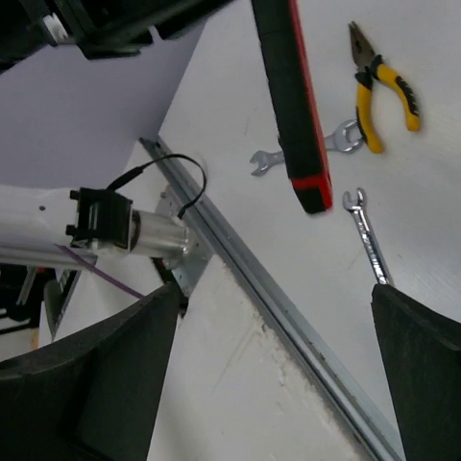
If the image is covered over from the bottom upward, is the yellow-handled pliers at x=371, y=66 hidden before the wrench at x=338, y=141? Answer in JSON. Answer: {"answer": "no"}
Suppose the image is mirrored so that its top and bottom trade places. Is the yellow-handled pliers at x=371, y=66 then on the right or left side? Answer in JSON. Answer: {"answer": "right"}
